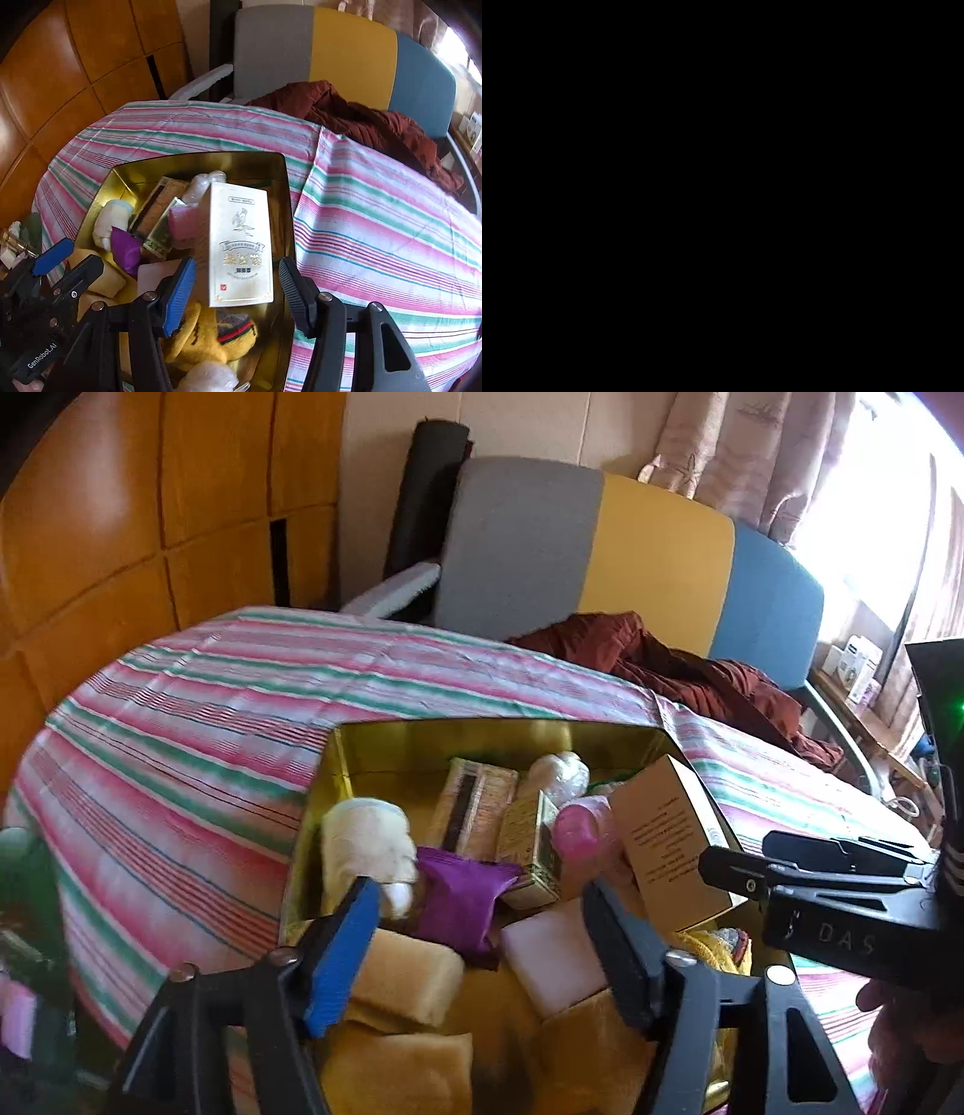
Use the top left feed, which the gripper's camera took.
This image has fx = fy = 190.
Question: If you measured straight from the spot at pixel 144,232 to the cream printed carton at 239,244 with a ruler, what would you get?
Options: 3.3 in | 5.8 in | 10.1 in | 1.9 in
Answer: 5.8 in

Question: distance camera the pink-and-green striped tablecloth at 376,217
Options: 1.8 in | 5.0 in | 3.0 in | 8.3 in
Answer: 8.3 in

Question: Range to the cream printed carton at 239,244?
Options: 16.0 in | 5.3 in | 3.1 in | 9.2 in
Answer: 5.3 in

